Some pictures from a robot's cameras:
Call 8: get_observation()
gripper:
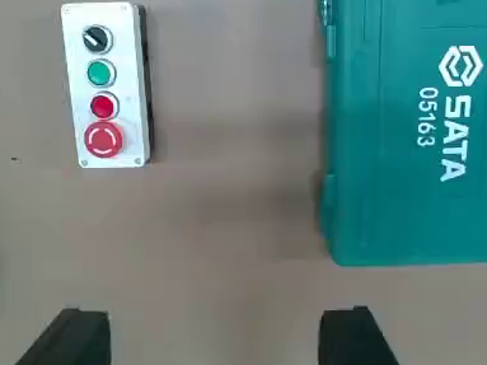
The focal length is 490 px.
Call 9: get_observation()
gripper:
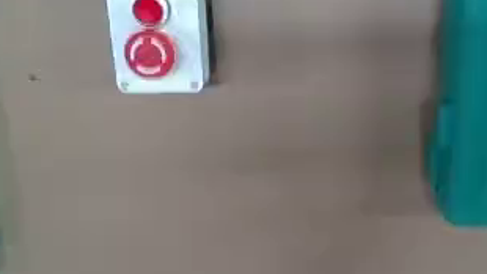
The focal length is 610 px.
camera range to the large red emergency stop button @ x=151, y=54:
47 centimetres
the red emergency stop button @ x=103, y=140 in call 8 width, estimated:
4 centimetres
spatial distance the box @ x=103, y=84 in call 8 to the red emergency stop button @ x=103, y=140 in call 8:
6 centimetres
